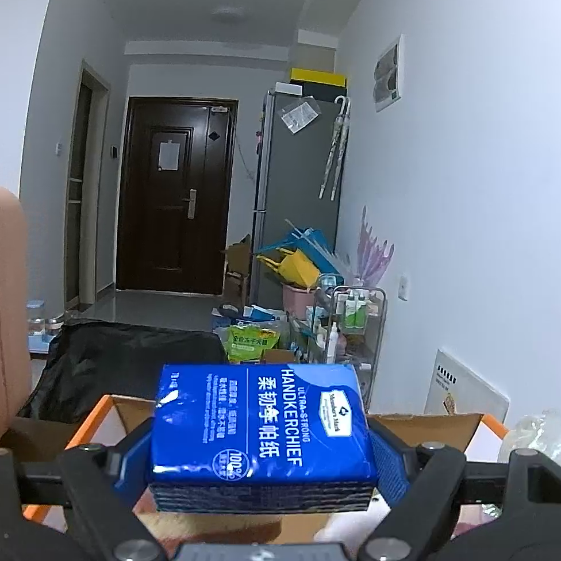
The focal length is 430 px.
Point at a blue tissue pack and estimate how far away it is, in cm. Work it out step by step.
Pixel: (262, 437)
Edge pixels: (150, 439), (369, 439)
Apparent size = 369 − 150 = 219 px
True size ≈ 6.9 cm
Distance = focal length × true size / apparent size = 430 × 6.9 / 219 = 13.5 cm
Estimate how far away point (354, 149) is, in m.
2.523
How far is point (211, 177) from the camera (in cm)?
439.3
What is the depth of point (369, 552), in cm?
6.0
